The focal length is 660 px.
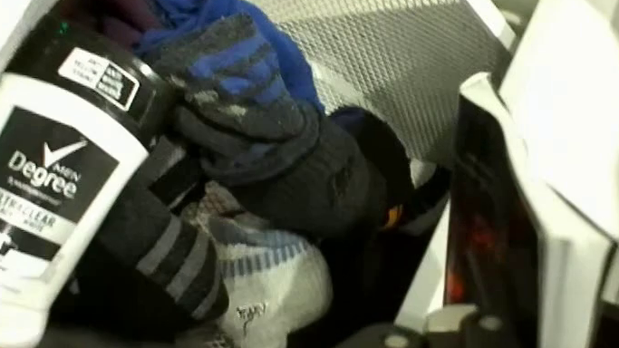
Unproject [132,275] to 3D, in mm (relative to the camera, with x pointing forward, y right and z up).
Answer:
(345, -88, -52)

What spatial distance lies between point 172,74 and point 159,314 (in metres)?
0.124

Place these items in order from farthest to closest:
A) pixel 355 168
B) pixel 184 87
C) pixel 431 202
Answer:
1. pixel 431 202
2. pixel 355 168
3. pixel 184 87

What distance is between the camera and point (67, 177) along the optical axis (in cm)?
30.9

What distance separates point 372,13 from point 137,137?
0.490 feet

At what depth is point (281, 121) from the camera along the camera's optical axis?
1.149ft

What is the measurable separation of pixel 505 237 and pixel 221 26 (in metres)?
0.229

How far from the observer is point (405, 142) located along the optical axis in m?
0.496

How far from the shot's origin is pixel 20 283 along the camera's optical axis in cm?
30.8

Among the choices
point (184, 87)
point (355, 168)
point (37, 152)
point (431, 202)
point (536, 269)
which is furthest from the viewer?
point (431, 202)

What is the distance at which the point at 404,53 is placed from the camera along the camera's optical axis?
40.3cm

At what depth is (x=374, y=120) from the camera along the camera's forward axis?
1.475ft

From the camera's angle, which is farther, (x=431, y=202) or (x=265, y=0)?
(x=431, y=202)

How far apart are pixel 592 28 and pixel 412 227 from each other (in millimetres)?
187

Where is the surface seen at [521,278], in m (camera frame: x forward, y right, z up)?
(0.116, 0.038, -0.019)

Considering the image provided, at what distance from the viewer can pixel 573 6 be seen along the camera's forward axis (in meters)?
0.327

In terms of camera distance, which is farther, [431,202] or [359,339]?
[431,202]

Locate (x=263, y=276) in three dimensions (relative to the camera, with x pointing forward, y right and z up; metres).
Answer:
(0.404, -0.027, -0.063)

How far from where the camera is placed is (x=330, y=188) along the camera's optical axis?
14.58 inches

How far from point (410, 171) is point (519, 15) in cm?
14.3

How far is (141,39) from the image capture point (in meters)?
0.366

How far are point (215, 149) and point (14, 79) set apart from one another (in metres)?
0.102

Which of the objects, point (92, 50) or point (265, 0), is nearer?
point (92, 50)
